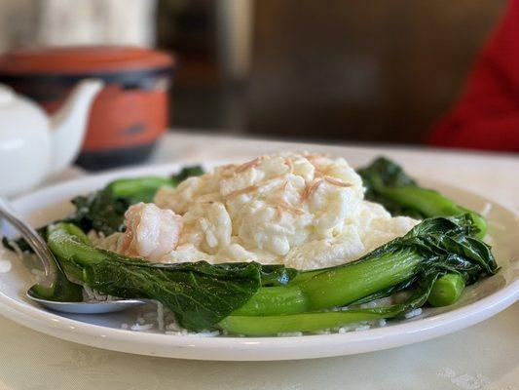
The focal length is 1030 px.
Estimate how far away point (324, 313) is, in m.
0.516
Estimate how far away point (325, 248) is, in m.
0.554
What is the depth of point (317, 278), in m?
0.533
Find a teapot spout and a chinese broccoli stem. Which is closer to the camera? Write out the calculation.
Teapot spout: at (72, 123), depth ≈ 84.2 cm
Chinese broccoli stem: at (334, 286), depth ≈ 53.0 cm
Comparison: 53.0 < 84.2
Closer to the camera: chinese broccoli stem
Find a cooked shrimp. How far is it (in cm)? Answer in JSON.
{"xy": [150, 231], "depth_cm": 56.1}
